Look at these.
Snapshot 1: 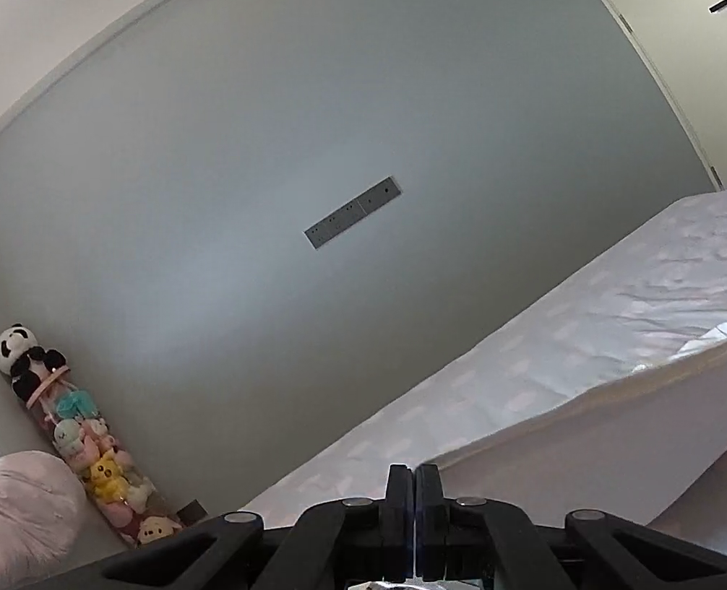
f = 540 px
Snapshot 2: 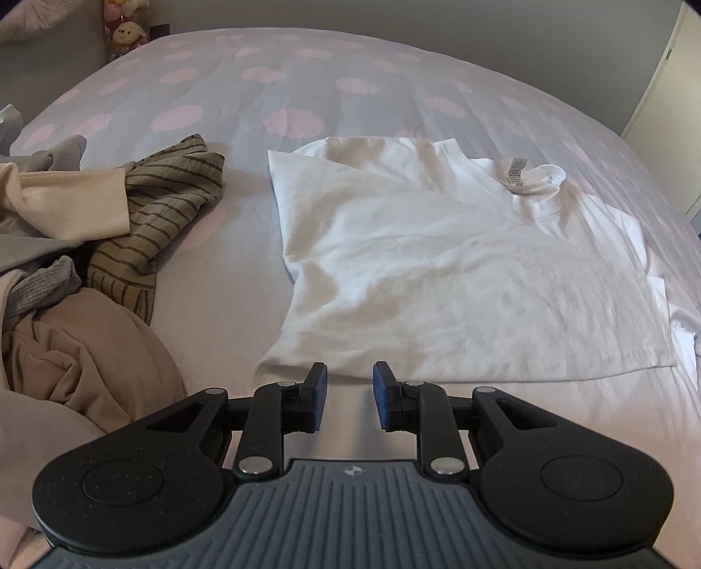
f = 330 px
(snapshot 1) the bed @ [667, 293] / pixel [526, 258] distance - 0.99 m.
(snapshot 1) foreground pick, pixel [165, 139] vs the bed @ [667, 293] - The bed @ [667, 293].
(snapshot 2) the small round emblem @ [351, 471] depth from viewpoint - 0.06 m.
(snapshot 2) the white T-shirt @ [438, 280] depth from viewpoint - 0.23 m.
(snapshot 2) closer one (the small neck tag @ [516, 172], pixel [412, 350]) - Pixel [412, 350].
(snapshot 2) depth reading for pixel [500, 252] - 0.26 m.
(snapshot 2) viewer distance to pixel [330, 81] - 0.41 m.
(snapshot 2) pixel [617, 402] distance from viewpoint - 0.20 m.
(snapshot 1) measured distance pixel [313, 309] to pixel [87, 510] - 1.00 m.
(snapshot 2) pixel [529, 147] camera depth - 0.42 m.
